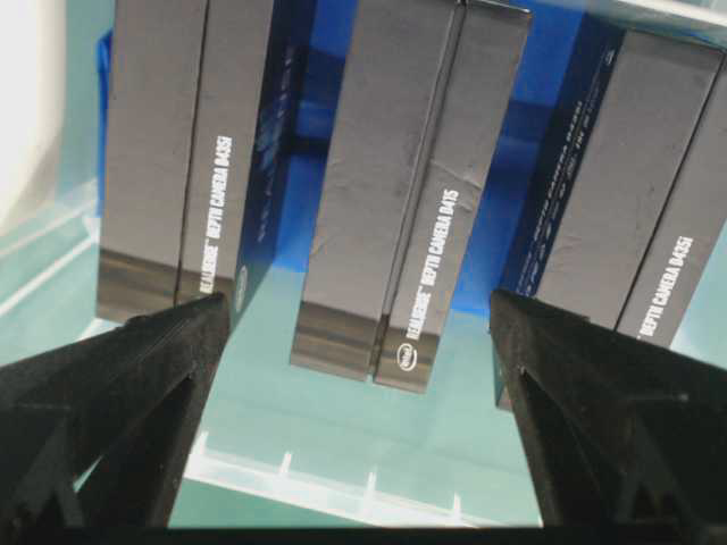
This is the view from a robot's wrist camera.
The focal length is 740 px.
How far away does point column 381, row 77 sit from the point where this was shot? ~239 millimeters
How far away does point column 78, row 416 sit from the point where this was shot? ~94 millimeters
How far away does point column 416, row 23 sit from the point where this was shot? ~230 millimeters
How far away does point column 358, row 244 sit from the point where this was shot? ~264 millimeters
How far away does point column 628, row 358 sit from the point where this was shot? ~106 millimeters
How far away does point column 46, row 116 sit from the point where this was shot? ~291 millimeters
